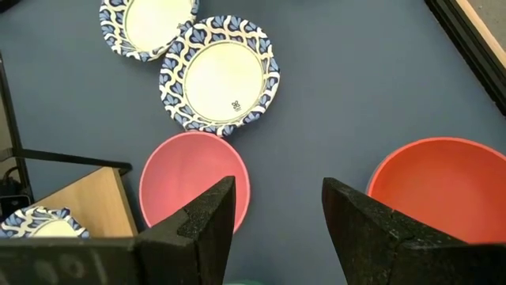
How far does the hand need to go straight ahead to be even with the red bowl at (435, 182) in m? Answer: 0.173 m.
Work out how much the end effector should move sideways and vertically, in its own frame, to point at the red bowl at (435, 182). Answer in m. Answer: 0.206 m right, then 0.094 m down.
